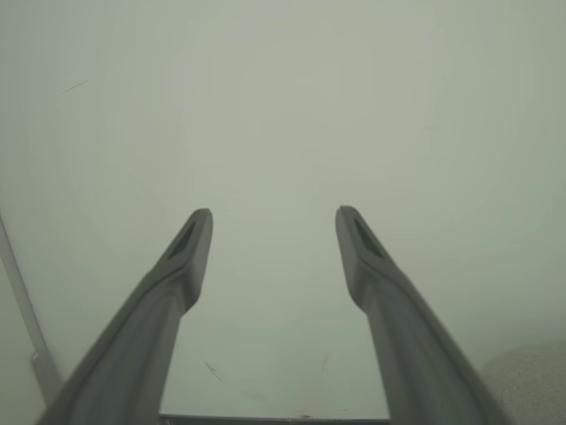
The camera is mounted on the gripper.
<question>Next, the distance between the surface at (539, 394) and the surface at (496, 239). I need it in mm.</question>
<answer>284</answer>
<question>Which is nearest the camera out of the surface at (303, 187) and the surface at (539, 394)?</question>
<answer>surface at (539, 394)</answer>
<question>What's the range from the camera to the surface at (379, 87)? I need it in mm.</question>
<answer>528</answer>
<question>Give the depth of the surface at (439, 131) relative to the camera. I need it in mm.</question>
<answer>527</answer>
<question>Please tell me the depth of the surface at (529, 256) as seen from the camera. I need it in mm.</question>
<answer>547</answer>
